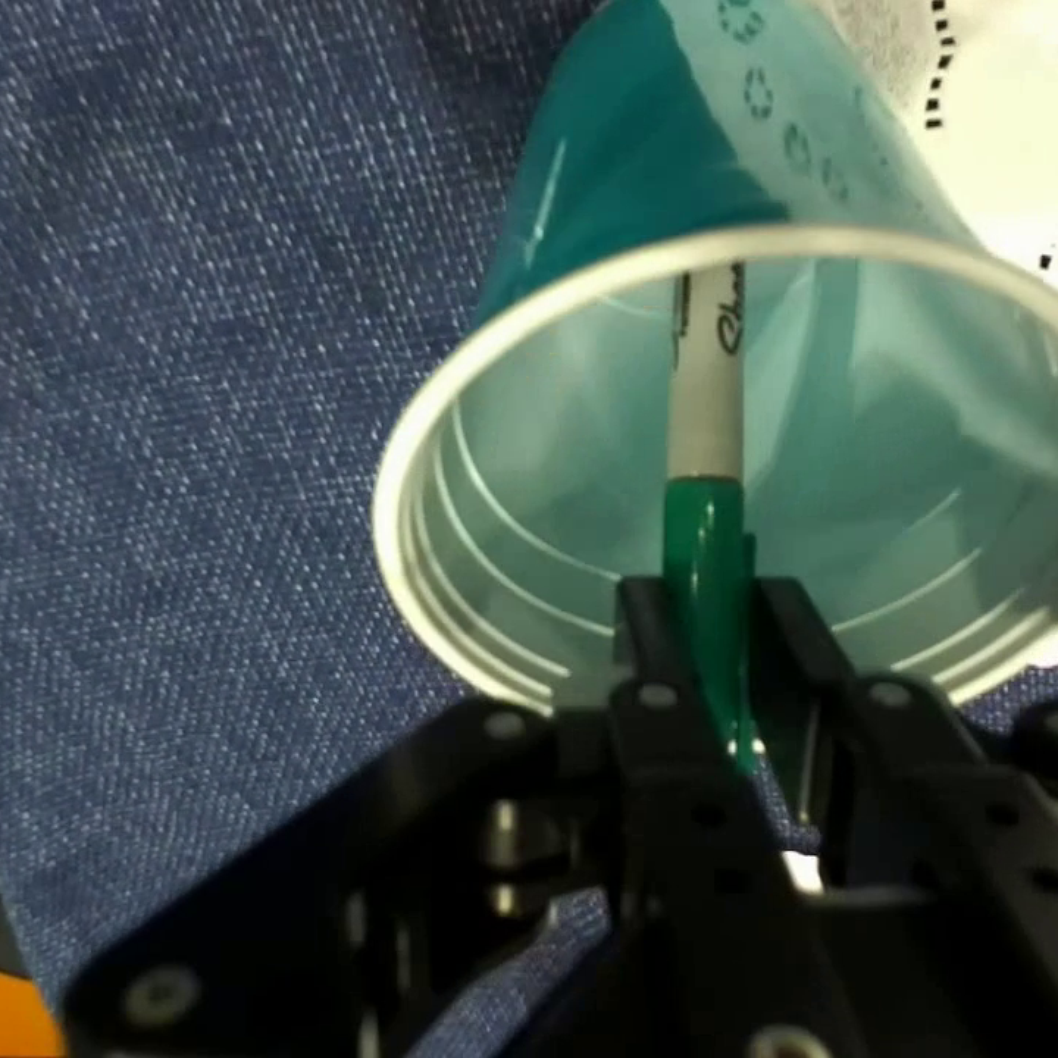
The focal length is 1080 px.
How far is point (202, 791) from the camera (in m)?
0.368
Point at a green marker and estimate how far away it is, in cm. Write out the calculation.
Pixel: (701, 563)
Opposite edges: (665, 518), (743, 517)
Span in pixels = √((743 - 665)² + (518 - 517)²) = 78 px
True span ≈ 1.2 cm
Depth = focal length · true span / span in pixels = 1080 · 1.2 / 78 = 16.6 cm
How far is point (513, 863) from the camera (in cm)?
12.0
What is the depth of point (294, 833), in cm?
10.2
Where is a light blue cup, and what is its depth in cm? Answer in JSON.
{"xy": [944, 401], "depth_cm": 17.5}
